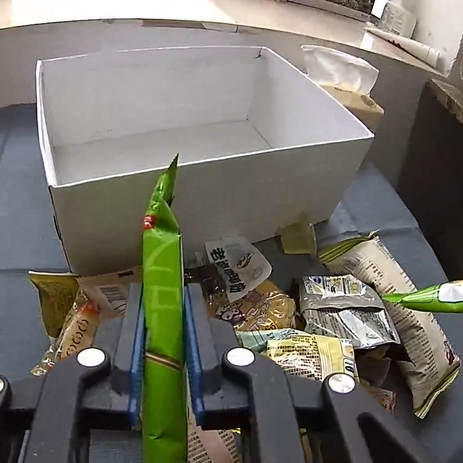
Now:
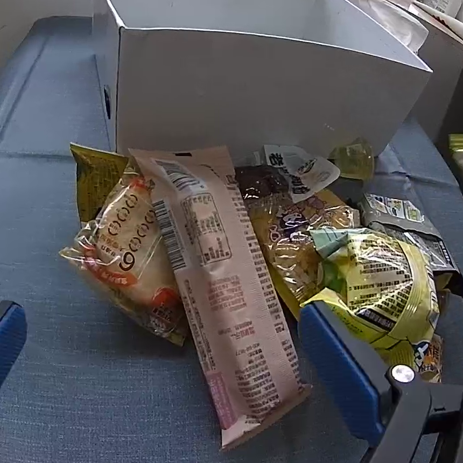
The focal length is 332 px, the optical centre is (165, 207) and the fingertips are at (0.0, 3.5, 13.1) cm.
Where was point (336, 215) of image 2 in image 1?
[272, 306]
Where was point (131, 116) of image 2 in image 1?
[76, 248]
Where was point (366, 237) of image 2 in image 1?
[283, 342]
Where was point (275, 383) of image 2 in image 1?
[212, 459]
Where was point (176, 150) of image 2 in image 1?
[119, 270]
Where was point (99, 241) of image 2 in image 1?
[60, 362]
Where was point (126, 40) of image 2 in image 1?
[57, 196]
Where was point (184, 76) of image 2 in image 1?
[115, 212]
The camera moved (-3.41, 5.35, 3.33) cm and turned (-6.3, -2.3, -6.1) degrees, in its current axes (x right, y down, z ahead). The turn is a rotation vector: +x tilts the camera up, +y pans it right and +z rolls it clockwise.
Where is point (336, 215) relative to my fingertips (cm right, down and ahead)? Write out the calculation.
Match in image 1: (272, 306)
Lens distortion: too large to triangulate
Depth ≈ 20.8 cm
Right of the camera ≈ 11.9 cm
Down from the camera ≈ 0.5 cm
Offset = (right, down, depth) − fingertips = (11.9, 0.5, 20.8) − (0.0, 3.5, 13.1) = (11.9, -3.0, 7.7) cm
Between the fingers? no
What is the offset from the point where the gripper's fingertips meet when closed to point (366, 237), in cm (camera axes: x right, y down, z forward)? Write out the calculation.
Match in image 1: (283, 342)
Lens distortion: too large to triangulate
Depth ≈ 14.9 cm
Right of the camera ≈ 10.5 cm
Down from the camera ≈ 1.5 cm
Offset = (right, down, depth) − fingertips = (10.5, 1.5, 14.9) − (0.0, 3.5, 13.1) = (10.5, -2.0, 1.8) cm
Between the fingers? no
